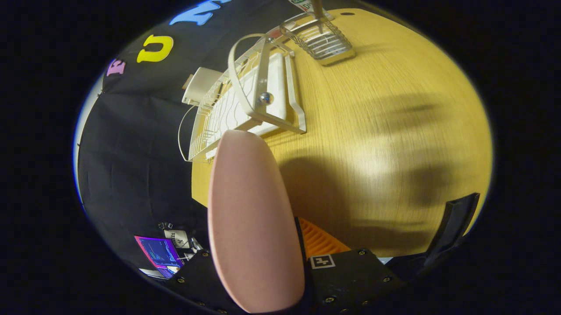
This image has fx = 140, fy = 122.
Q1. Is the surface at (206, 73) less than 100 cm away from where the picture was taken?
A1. yes

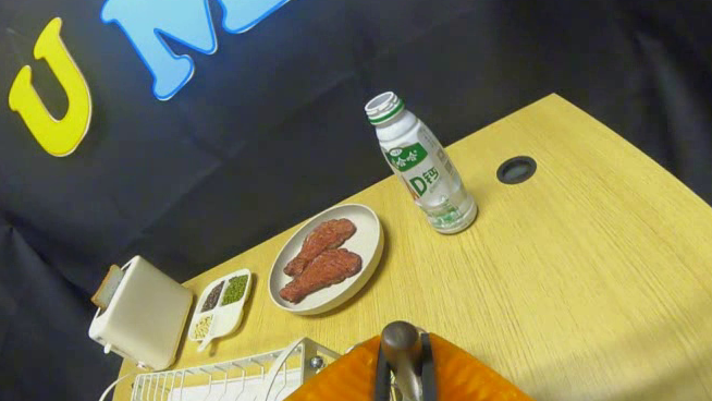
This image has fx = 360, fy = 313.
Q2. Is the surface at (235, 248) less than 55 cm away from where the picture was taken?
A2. no

